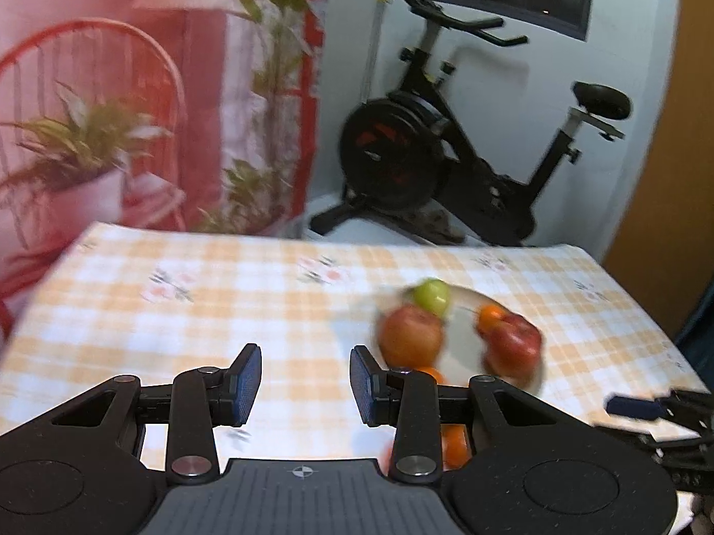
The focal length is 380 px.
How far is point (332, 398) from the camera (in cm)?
32.7
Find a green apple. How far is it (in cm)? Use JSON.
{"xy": [432, 294], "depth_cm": 39.2}
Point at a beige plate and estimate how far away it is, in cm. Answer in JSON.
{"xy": [460, 358], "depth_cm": 37.0}
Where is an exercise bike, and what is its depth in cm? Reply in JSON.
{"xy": [394, 162], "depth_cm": 139.5}
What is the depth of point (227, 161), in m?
0.81
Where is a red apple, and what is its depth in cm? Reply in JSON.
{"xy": [412, 333], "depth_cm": 32.6}
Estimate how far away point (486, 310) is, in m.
0.39
